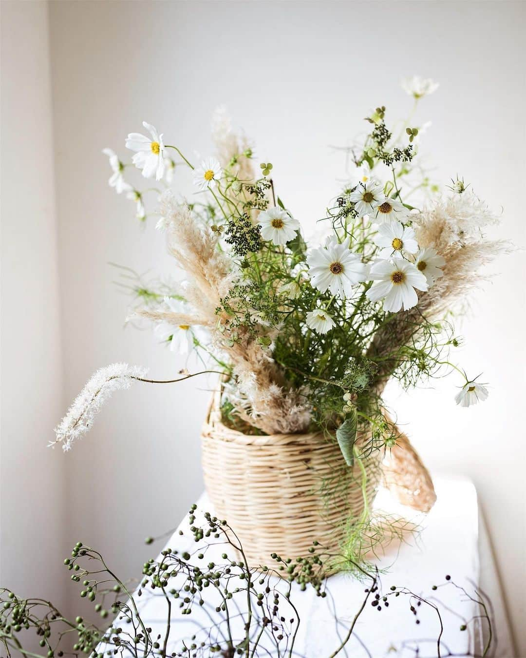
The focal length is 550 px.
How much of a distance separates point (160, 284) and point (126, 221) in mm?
160

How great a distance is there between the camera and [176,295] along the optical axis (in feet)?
2.64

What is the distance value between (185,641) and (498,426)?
0.76 meters

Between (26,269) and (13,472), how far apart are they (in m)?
0.40

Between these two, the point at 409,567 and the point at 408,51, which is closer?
the point at 409,567

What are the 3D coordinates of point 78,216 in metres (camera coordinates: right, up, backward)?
(-0.41, 0.25, -1.24)

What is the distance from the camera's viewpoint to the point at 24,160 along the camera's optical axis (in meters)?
1.13

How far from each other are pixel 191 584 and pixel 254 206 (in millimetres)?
555

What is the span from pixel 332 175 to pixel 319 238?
0.25 metres

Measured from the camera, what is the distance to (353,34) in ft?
3.67

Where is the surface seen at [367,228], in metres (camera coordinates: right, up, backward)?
(0.13, 0.12, -0.69)

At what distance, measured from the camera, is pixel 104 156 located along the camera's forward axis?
1.23 meters

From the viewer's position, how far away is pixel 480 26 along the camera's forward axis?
1.07 m

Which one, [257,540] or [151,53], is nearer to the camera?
[257,540]

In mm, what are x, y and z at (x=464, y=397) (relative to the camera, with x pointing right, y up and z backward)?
(239, -82, -655)

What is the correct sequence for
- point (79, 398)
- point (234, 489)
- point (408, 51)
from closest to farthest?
point (79, 398) < point (234, 489) < point (408, 51)

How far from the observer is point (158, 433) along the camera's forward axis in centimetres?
128

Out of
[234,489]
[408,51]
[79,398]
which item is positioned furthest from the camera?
[408,51]

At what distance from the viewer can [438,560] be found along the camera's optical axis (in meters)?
0.86

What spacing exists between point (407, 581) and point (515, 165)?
31.1 inches

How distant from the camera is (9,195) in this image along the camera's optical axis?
1082mm

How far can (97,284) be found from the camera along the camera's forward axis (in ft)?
4.12

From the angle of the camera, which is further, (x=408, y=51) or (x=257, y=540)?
(x=408, y=51)
